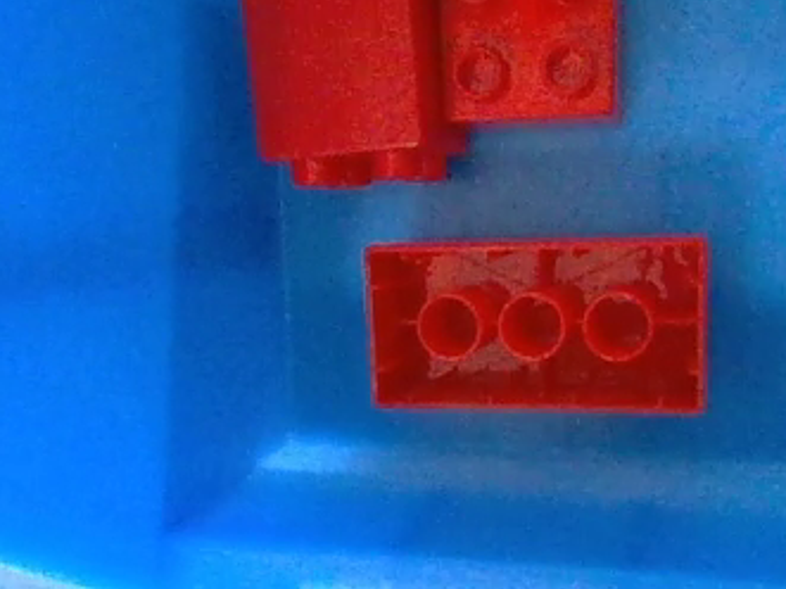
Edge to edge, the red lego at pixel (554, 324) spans 0.031 m.
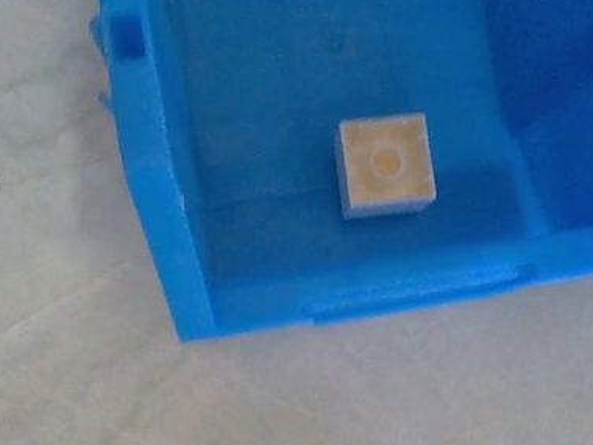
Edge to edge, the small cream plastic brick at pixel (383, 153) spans 0.034 m.
